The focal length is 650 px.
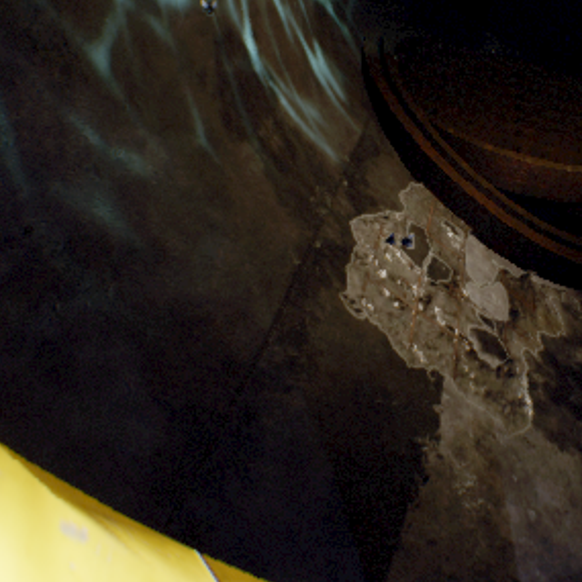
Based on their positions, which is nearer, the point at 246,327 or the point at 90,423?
the point at 90,423

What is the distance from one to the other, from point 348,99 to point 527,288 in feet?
6.22

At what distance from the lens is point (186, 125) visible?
288 centimetres

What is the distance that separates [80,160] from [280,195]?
125cm

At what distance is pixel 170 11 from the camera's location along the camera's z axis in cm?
283

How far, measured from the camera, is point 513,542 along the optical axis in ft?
9.88

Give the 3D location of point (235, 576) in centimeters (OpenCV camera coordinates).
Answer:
(-7, 43, 107)

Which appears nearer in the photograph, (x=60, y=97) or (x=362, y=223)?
(x=60, y=97)

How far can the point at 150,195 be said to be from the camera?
259cm

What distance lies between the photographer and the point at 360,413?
9.69 feet

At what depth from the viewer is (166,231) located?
2.62 meters

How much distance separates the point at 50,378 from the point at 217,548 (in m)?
0.84

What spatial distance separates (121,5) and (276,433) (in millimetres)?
1733

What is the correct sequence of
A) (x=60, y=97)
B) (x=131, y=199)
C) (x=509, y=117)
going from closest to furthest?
(x=60, y=97), (x=131, y=199), (x=509, y=117)

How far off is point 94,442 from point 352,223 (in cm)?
195

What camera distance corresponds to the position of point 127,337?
2.46 m

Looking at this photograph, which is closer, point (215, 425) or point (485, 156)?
point (215, 425)

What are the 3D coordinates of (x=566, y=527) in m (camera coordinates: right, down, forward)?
(1.40, 1.20, 3.19)

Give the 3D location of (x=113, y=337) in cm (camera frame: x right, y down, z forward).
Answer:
(-57, 15, 243)

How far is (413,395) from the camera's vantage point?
3.22 m

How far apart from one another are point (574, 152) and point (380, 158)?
184cm

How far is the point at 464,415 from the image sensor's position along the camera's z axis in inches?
131

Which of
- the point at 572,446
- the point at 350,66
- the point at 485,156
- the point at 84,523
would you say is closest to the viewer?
the point at 84,523
